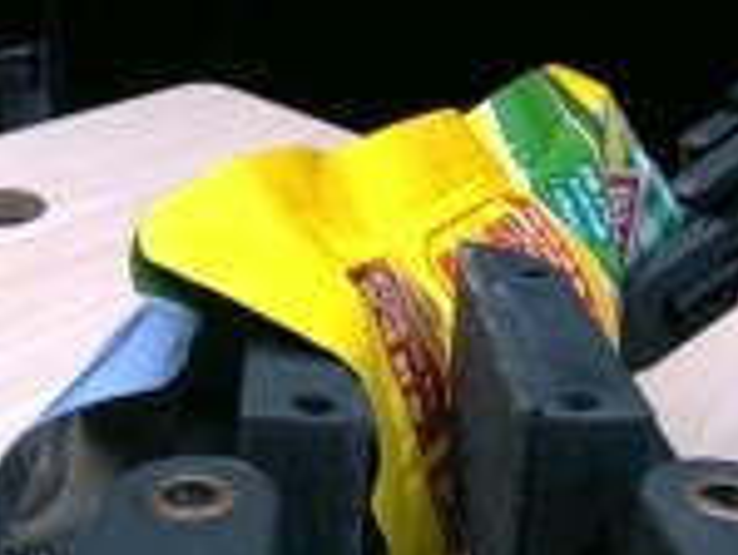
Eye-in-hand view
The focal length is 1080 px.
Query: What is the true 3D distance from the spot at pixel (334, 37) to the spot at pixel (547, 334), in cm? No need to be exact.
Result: Close to 155 centimeters.
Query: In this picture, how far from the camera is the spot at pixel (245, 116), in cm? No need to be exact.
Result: It's roughly 75 centimeters from the lens.
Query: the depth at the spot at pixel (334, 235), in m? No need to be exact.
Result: Estimated at 0.12 meters.
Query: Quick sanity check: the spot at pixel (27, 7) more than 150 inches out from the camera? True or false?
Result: false
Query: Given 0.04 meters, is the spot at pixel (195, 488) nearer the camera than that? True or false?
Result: false
